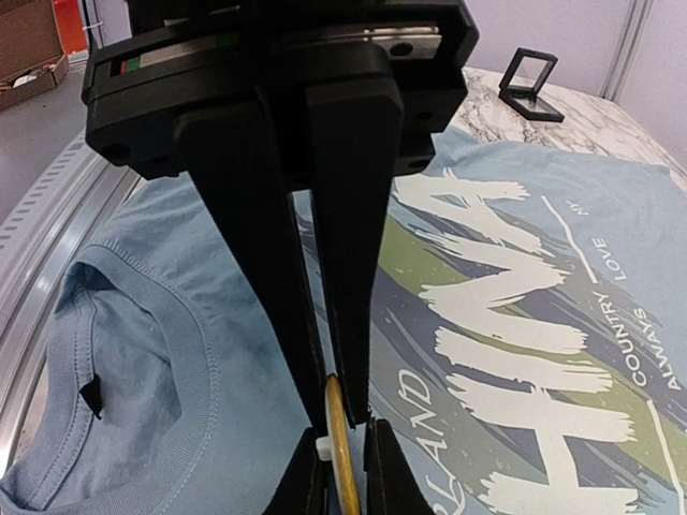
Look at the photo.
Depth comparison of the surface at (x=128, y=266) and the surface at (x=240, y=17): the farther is the surface at (x=128, y=266).
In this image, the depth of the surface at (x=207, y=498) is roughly 12 cm.
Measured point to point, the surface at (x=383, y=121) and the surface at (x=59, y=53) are 79 cm apart.
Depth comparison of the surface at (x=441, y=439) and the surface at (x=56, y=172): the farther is the surface at (x=56, y=172).
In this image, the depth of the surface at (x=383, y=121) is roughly 7 cm.
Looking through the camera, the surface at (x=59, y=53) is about 51 cm away.
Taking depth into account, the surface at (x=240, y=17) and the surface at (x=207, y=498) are 16 cm apart.
